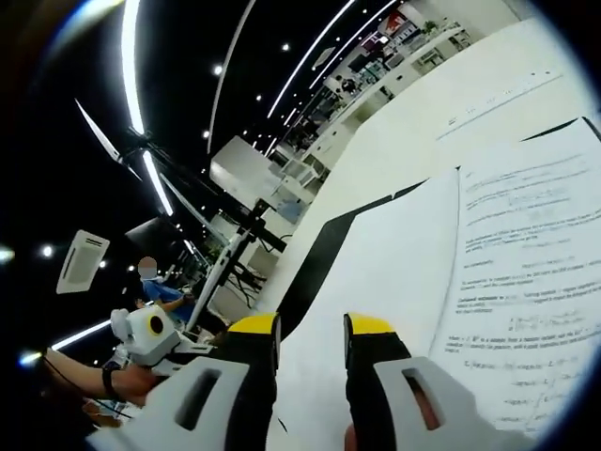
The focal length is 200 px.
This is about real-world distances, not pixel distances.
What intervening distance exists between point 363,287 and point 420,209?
10.3 centimetres

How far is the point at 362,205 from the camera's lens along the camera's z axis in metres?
0.332

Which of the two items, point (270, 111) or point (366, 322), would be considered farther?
point (270, 111)

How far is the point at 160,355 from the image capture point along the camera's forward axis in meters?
0.155

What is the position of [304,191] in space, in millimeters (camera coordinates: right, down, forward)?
(-56, -687, 3471)

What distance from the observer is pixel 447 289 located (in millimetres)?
109

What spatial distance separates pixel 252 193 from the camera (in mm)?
4149

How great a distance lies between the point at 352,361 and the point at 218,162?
4808 millimetres

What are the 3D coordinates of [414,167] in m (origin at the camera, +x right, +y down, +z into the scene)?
(0.158, -0.092, 0.254)

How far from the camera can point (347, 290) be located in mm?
214

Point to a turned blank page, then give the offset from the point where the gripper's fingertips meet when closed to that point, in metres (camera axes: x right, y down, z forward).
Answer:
[394,273], offset (0.076, -0.021, 0.043)

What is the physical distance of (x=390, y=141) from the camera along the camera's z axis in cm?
40.2

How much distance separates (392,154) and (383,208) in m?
0.163

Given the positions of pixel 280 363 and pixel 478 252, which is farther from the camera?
pixel 280 363

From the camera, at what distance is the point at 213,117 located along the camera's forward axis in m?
3.005

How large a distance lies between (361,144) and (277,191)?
3602 millimetres

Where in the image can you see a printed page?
[526, 281]

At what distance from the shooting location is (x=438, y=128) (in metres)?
0.251

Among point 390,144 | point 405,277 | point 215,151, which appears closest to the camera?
point 405,277
